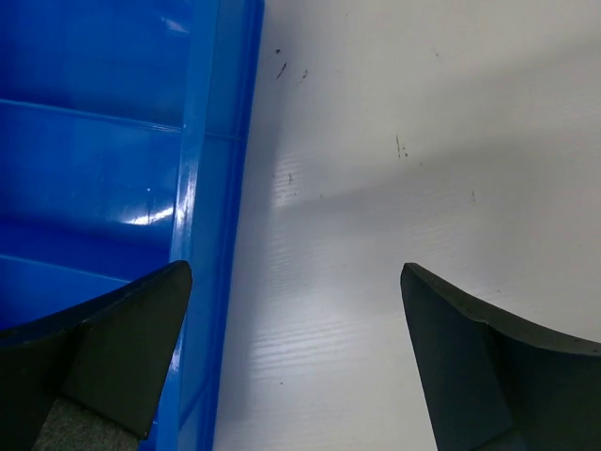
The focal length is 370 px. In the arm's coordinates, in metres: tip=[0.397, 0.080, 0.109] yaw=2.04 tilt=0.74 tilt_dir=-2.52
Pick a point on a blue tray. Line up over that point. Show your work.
Blue tray: at (126, 94)
Where the gripper would land: (320, 232)
Gap right in the picture ≈ -0.124 m
Gap up in the picture ≈ 0.087 m
Picture right, in the arm's axes = (cos(yaw), sin(yaw)) = (cos(2.04), sin(2.04)) = (-0.452, 0.892)
Picture up, in the arm's axes = (-sin(yaw), cos(yaw)) = (-0.892, -0.452)
Move = gap right × picture right + gap up × picture up = -0.124 × (-0.452, 0.892) + 0.087 × (-0.892, -0.452) = (-0.022, -0.150) m
Target = tip + move = (0.397, 0.080) + (-0.022, -0.150) = (0.375, -0.070) m
Distance to move = √((-0.022)² + (-0.150)²) = 0.152 m
Already lined up (within 0.02 m)? 0.152 ≥ 0.02, so no
